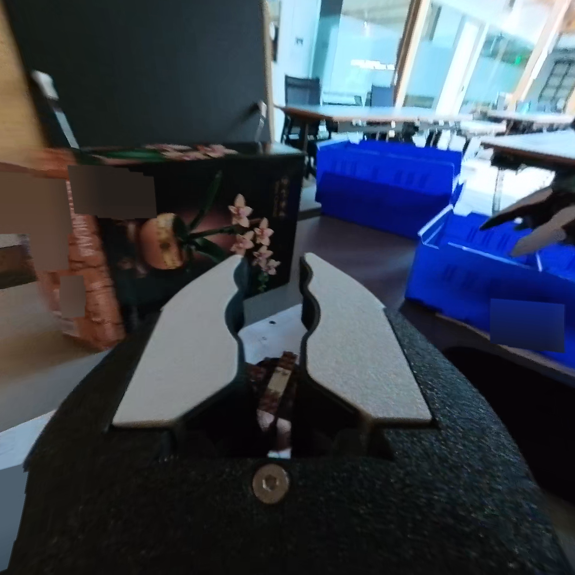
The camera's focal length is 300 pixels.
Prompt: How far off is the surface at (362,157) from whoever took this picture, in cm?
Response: 61.9 centimeters

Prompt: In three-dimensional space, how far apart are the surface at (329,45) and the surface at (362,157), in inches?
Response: 208.2 inches

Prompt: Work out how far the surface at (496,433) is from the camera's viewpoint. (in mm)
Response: 64 millimeters

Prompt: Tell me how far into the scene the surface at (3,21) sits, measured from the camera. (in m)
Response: 0.239 meters

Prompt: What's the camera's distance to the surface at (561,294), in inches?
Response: 13.0 inches

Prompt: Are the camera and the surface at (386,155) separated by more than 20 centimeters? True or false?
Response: true

